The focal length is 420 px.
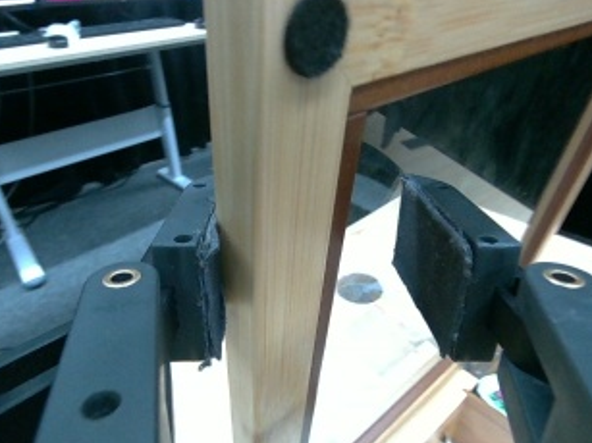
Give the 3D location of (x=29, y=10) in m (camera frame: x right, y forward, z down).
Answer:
(-0.970, 1.491, -0.770)

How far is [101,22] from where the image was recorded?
5.415ft

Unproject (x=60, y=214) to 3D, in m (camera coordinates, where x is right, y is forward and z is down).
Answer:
(-1.059, 1.854, -0.031)

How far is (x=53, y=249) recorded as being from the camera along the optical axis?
1633 millimetres

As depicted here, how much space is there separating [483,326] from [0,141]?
77.16 inches

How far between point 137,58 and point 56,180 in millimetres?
675

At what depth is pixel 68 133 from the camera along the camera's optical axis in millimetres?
1710

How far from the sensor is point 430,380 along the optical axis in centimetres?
25.2

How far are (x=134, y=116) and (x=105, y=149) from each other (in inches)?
7.98

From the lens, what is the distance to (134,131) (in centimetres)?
190.2

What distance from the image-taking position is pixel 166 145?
2.00 meters

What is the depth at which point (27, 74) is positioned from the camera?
157.2 cm

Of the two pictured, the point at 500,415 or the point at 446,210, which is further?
the point at 500,415

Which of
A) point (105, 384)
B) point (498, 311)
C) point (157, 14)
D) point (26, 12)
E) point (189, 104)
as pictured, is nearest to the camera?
point (105, 384)

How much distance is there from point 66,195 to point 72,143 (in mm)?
345

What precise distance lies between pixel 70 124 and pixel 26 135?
17.8cm

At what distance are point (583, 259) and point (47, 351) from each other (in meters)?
0.56

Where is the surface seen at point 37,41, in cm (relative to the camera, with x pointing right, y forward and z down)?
(-85.7, 135.8, -59.9)

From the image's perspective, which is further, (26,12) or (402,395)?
(26,12)

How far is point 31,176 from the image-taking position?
164.4 cm

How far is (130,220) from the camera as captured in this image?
5.920 ft

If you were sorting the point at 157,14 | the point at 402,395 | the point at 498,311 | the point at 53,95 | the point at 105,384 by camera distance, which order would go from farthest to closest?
the point at 157,14 → the point at 53,95 → the point at 402,395 → the point at 498,311 → the point at 105,384

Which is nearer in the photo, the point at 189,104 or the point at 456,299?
the point at 456,299
